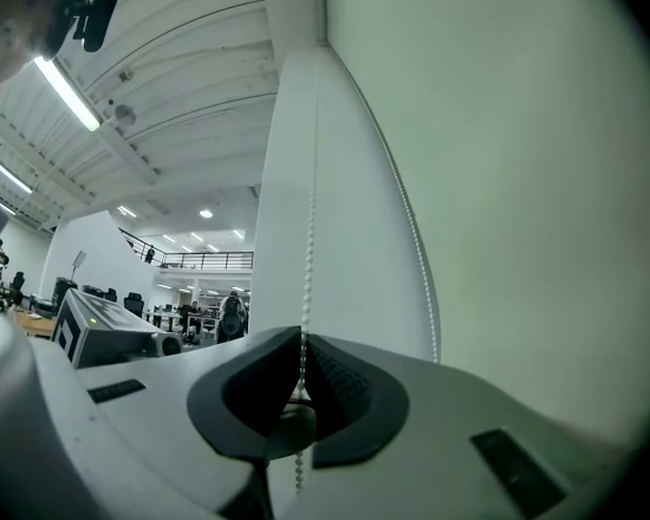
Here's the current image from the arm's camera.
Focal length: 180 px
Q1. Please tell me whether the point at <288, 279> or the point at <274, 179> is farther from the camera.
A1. The point at <274, 179>

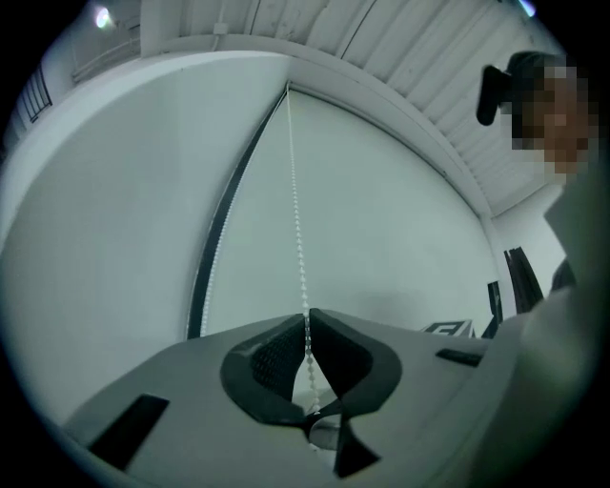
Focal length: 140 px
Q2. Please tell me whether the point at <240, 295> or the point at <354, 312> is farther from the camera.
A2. The point at <354, 312>

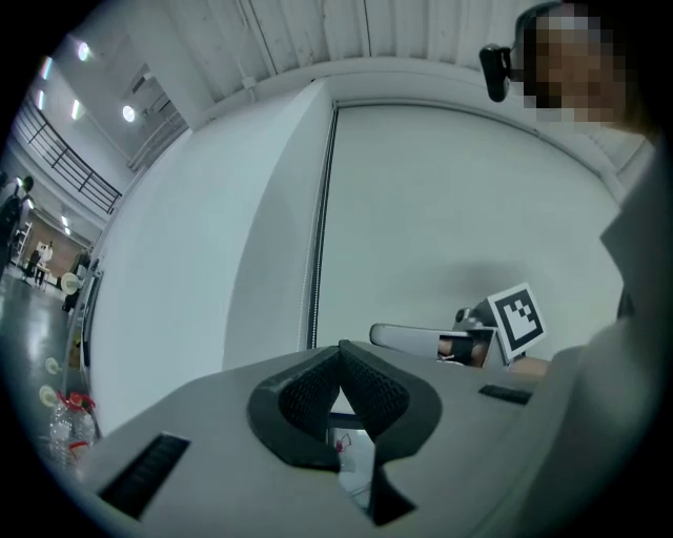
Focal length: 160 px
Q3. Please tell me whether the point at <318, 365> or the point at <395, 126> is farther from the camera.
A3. The point at <395, 126>

